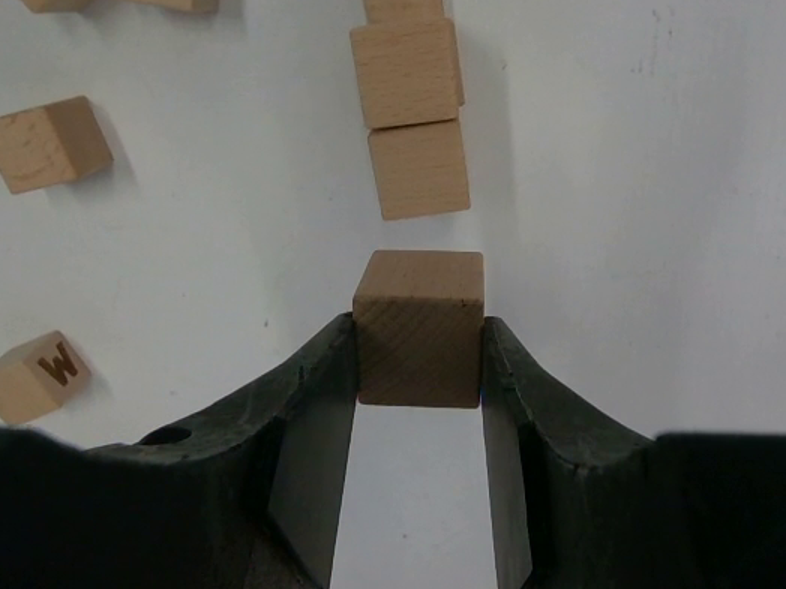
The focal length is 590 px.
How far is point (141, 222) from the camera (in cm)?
27.3
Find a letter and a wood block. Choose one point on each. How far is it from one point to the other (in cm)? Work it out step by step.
Letter: at (32, 376), depth ≈ 27.3 cm
Wood block: at (419, 301), depth ≈ 13.5 cm
Gap in the image plane ≈ 19.2 cm
Depth gap = 27.3 - 13.5 = 13.8 cm
Straight-line distance = √(gap in the image plane² + depth gap²) = √(19.2² + 13.8²) = 23.6 cm
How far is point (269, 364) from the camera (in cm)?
30.6
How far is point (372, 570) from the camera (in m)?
0.37
